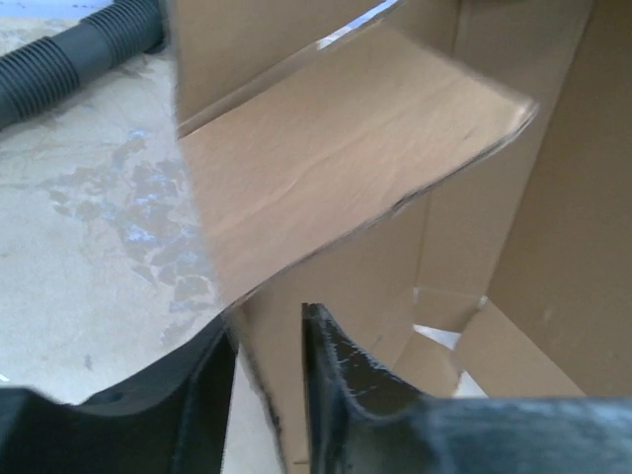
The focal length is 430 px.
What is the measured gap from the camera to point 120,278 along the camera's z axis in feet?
1.090

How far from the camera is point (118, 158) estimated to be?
37.1cm

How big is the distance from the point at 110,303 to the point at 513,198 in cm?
29.7

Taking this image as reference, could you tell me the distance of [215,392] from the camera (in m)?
0.092

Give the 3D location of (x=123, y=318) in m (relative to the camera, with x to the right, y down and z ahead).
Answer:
(-0.150, 0.063, 0.322)

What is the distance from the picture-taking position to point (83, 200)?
1.130 feet

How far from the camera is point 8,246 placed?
308mm

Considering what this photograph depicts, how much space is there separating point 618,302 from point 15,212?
414 mm

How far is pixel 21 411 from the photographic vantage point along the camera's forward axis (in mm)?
31

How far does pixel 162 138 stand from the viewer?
1.303 ft

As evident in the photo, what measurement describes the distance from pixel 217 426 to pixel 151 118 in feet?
1.214

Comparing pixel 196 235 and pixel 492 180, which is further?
pixel 196 235

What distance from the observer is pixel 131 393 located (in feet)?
0.234

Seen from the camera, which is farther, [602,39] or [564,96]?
[564,96]

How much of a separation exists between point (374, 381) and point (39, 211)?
0.341m

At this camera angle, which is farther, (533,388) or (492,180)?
(533,388)

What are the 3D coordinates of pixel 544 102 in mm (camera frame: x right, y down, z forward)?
(119, -70, 225)

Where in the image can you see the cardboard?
(347, 178)
